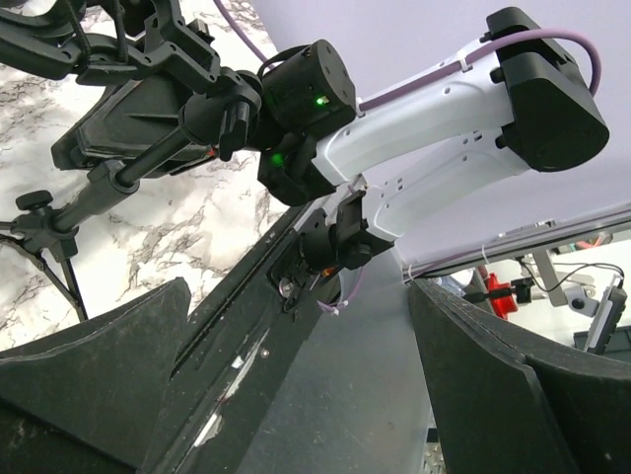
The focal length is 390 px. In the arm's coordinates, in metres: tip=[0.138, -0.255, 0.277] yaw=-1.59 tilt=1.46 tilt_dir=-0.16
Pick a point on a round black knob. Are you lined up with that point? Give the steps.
Round black knob: pixel (32, 201)
Going straight down, the gripper lands at: (35, 371)
Gap right in the image ≈ -0.051 m
Gap up in the image ≈ 0.113 m
Image right, in the arm's axes = (cos(yaw), sin(yaw)) = (cos(-1.59), sin(-1.59)) = (-0.019, -1.000)
Image up, in the arm's axes = (-sin(yaw), cos(yaw)) = (1.000, -0.019)
Move = gap right × image right + gap up × image up = -0.051 × (-0.019, -1.000) + 0.113 × (1.000, -0.019) = (0.114, 0.049) m
Target = tip + move = (0.138, -0.255) + (0.114, 0.049) = (0.252, -0.206) m
Length of the move = √(0.114² + 0.049²) = 0.124 m
Lined up (within 0.02 m)? 0.124 ≥ 0.02, so no
